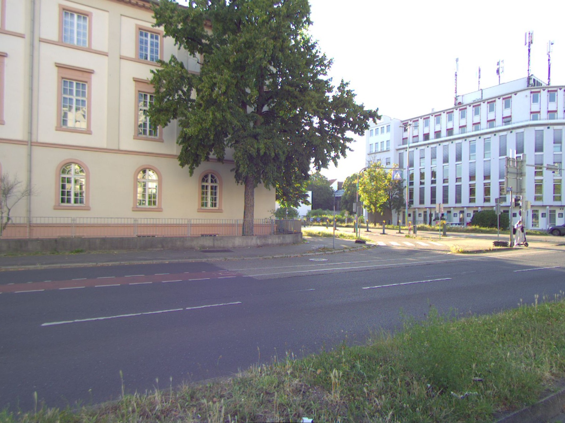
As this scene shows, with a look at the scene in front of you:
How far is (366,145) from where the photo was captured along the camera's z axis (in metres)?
77.2

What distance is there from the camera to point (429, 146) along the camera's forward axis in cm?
6585

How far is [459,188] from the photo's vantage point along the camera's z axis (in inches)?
2405

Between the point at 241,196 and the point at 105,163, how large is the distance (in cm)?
771

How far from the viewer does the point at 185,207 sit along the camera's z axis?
2033 cm

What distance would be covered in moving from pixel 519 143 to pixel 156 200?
56.3 m

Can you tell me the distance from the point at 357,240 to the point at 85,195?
56.9ft

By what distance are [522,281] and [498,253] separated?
330 inches

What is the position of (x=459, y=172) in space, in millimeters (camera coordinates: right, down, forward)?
(31275, -6617, 61086)

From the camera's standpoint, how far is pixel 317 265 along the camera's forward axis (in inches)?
438

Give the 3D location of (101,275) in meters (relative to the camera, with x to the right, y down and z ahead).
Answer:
(-4.76, 1.61, 9.20)

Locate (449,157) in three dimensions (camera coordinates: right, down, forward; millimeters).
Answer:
(30264, -9511, 62724)

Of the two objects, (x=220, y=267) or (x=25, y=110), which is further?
(x=25, y=110)

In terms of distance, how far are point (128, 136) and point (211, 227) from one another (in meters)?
6.66

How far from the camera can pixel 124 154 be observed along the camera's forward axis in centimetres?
1879

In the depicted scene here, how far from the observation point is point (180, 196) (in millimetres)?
20208

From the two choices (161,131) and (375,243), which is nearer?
(161,131)

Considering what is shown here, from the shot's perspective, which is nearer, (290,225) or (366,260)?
(366,260)

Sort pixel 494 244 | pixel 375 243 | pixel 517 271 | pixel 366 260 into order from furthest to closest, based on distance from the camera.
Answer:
pixel 375 243 → pixel 494 244 → pixel 366 260 → pixel 517 271

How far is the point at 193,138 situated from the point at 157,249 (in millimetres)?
4987

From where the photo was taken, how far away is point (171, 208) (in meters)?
19.9

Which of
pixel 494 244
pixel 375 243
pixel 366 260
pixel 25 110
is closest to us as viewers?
pixel 366 260

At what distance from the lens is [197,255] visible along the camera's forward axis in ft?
45.5
